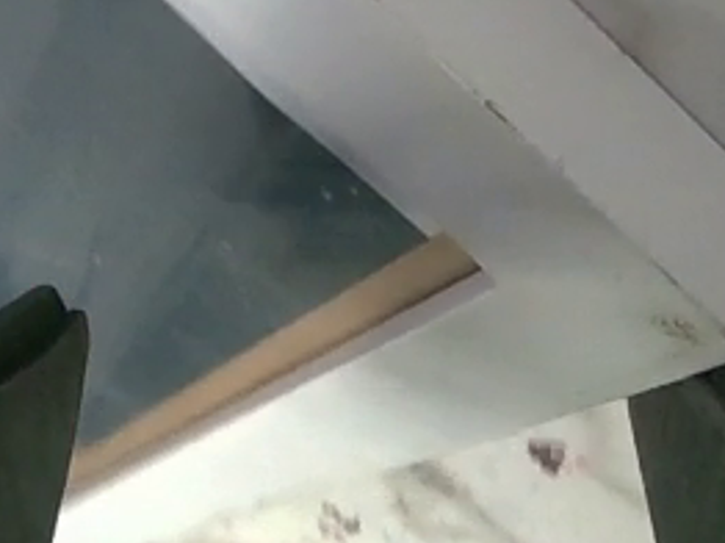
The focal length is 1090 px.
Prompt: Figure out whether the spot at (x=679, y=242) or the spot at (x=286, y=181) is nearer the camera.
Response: The spot at (x=679, y=242)

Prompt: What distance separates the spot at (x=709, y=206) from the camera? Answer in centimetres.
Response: 11.4 cm

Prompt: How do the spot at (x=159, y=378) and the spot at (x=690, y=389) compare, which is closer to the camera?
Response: The spot at (x=690, y=389)

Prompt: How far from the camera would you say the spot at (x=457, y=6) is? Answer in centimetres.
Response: 10.6 cm

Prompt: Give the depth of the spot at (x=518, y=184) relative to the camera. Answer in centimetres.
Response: 11.0 cm

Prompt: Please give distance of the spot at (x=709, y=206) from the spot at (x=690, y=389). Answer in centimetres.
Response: 2.0 cm

